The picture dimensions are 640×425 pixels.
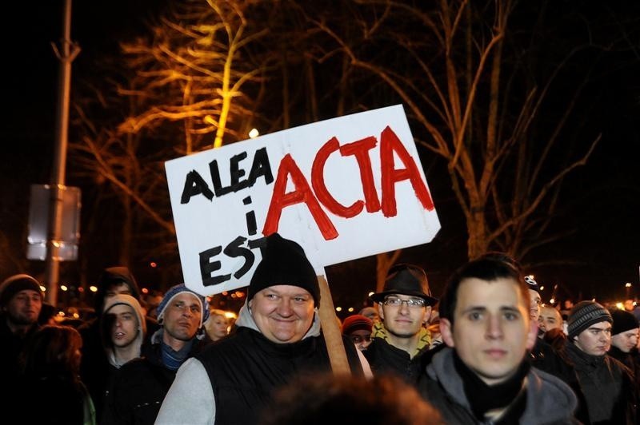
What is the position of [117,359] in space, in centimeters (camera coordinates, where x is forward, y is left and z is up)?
(641, 162, -118)

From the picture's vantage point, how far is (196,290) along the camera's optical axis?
13.6 feet

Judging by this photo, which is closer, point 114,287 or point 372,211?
point 372,211

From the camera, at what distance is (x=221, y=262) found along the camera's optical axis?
414cm

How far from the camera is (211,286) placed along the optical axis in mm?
4152

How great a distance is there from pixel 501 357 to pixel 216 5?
15.8 m

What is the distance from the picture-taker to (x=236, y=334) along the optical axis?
3725 millimetres

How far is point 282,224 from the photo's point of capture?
168 inches

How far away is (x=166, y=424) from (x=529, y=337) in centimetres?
149

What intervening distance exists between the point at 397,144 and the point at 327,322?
1188mm

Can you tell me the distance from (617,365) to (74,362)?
436 centimetres

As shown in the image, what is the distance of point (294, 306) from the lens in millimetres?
3707

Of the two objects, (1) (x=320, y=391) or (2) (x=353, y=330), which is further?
(2) (x=353, y=330)

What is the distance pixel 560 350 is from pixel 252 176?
3915mm

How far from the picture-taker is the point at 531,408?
271cm

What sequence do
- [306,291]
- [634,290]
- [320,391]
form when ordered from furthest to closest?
[634,290] → [306,291] → [320,391]

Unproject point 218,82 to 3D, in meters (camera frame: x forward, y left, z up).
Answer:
(18.83, 2.39, 3.05)

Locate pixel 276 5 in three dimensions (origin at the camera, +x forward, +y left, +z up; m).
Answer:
(19.67, 1.07, 5.07)

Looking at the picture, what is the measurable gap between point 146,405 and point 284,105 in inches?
672

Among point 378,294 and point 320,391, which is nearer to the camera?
point 320,391

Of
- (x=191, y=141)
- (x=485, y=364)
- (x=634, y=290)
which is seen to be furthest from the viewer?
(x=634, y=290)

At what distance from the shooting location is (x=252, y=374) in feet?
11.5

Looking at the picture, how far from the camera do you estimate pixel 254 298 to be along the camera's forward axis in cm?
377
